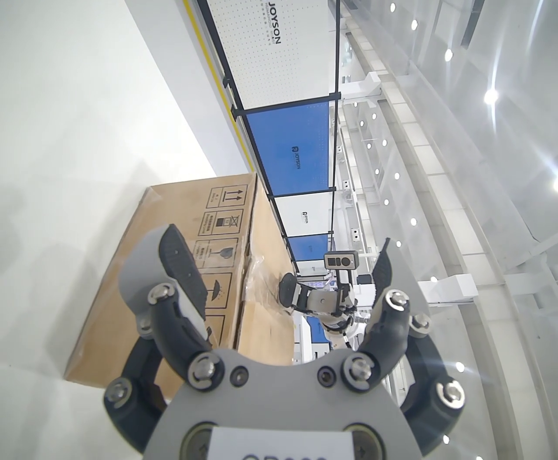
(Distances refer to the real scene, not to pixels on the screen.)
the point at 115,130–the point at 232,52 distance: 2.18 meters
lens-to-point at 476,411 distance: 4.23 meters
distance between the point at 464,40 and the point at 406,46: 2.42 meters
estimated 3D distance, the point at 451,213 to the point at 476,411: 4.76 meters
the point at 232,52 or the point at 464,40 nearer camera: the point at 232,52
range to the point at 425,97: 5.80 meters
